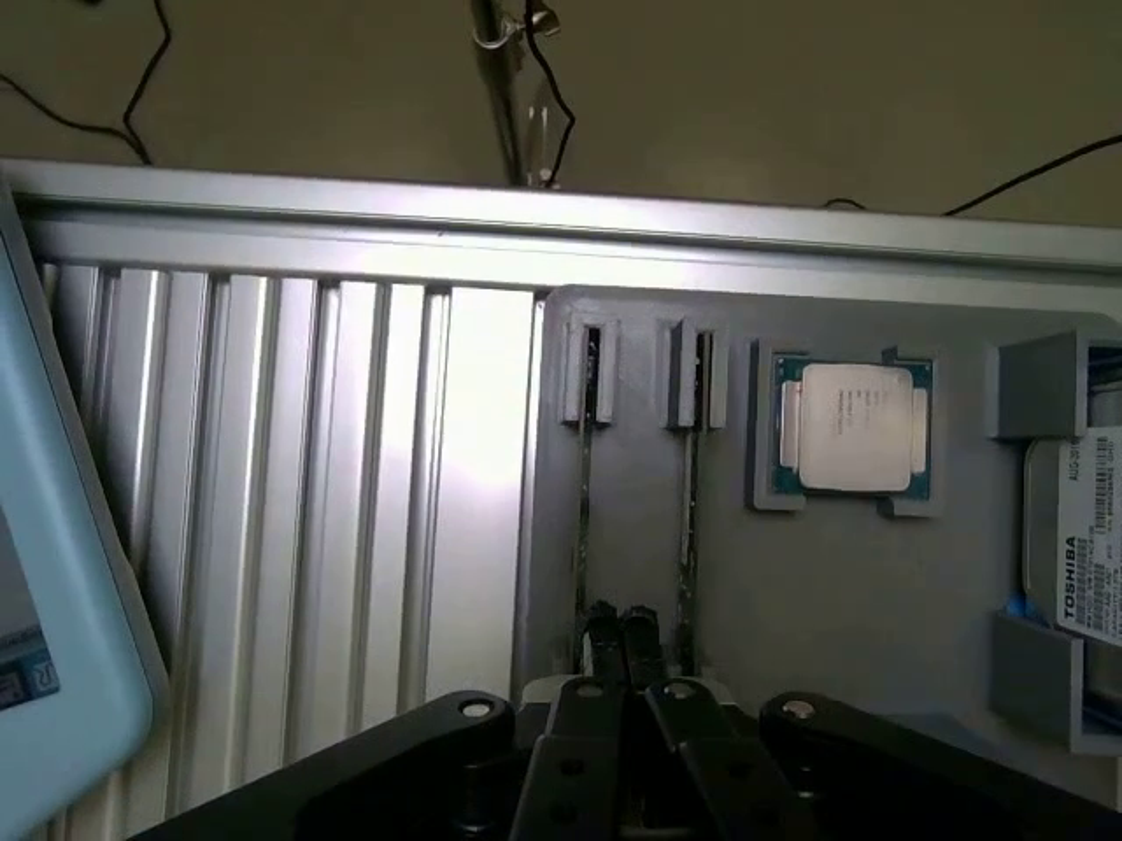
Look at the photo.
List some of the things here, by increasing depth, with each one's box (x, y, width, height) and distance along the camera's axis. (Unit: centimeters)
1. light blue tablet device: [0, 173, 167, 666]; 20.3 cm
2. gray plastic tray: [515, 287, 602, 517]; 23.7 cm
3. metal pole: [470, 0, 54, 186]; 45.3 cm

